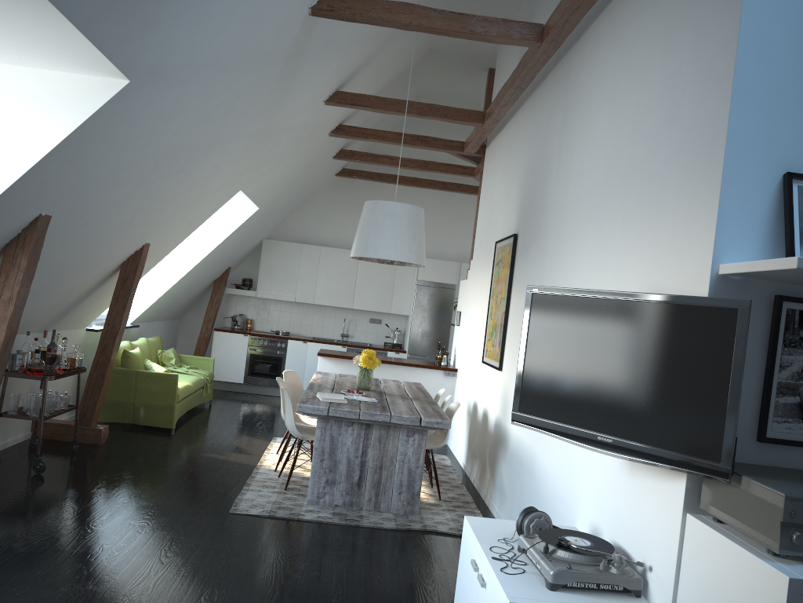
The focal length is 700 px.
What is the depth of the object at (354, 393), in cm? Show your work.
Endpoints: (340, 392), (365, 394)
Actual span ≈ 21.1 cm
Span in pixels = √((365 − 340)² + (394 − 392)²) = 25 px
Depth = focal length × actual span / span in pixels = 700 × 21.1 / 25 = 590.8 cm
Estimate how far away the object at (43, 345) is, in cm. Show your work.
Endpoints: (45, 330), (45, 361)
Actual span ≈ 26.0 cm
Span in pixels = 361 − 330 = 31 px
Depth = focal length × actual span / span in pixels = 700 × 26.0 / 31 = 587.1 cm
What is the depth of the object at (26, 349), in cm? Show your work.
Endpoints: (29, 330), (26, 373)
Actual span ≈ 32.9 cm
Span in pixels = √((29 − 26)² + (373 − 330)²) = 43 px
Depth = focal length × actual span / span in pixels = 700 × 32.9 / 43 = 535.6 cm
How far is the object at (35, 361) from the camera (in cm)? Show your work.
Endpoints: (39, 347), (31, 374)
Actual span ≈ 21.3 cm
Span in pixels = √((39 − 31)² + (374 − 347)²) = 28 px
Depth = focal length × actual span / span in pixels = 700 × 21.3 / 28 = 532.5 cm
